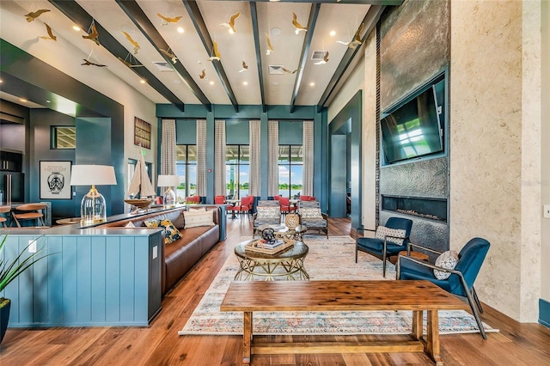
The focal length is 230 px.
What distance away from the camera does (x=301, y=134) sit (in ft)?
32.9

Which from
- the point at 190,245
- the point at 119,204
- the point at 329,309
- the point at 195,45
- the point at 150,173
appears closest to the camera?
the point at 329,309

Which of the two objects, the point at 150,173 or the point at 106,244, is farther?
the point at 150,173

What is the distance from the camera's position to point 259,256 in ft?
9.04

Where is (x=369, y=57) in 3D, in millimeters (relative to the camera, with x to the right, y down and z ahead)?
(2085, -2771, 5094)

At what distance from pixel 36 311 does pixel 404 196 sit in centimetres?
482

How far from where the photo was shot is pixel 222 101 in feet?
29.7

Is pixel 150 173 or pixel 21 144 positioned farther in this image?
pixel 150 173

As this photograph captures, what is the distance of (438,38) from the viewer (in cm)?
311

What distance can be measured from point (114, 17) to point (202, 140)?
18.1ft

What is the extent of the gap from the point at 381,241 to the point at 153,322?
3167 millimetres

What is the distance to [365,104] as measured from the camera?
207 inches

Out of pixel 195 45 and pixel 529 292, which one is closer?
pixel 529 292

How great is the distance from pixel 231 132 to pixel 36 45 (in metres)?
6.21

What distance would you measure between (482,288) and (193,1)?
5626 millimetres

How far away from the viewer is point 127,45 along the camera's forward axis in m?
5.10

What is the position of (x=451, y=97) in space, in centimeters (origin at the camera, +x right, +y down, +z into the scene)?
(224, -108, 291)

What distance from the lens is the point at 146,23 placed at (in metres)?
4.24

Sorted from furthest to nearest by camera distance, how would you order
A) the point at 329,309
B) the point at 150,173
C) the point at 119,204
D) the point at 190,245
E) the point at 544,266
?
1. the point at 150,173
2. the point at 119,204
3. the point at 190,245
4. the point at 544,266
5. the point at 329,309

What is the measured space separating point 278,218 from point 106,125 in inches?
210

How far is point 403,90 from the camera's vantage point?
152 inches

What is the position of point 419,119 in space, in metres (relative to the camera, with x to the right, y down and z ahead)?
(2.11, -0.92, 3.36)

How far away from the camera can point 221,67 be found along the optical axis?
235 inches
